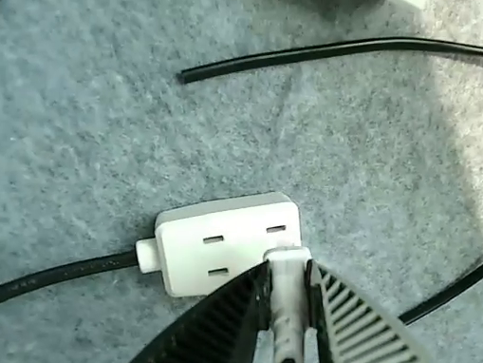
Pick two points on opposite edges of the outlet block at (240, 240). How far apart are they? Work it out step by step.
Physical size ≈ 5.7 cm
Edges: (139, 263), (299, 227)
Apparent size = sqrt((299 - 139)^2 + (263 - 227)^2) = 164 px
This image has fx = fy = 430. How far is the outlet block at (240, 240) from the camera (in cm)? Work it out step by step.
Depth = focal length * physical size / apparent size = 430 * 5.7 / 164 = 14.9 cm
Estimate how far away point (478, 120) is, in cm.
18.2
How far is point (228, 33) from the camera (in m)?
0.139
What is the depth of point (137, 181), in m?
0.149
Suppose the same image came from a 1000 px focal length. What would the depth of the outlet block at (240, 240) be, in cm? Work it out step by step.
Depth = focal length * physical size / apparent size = 1000 * 5.7 / 164 = 34.8 cm
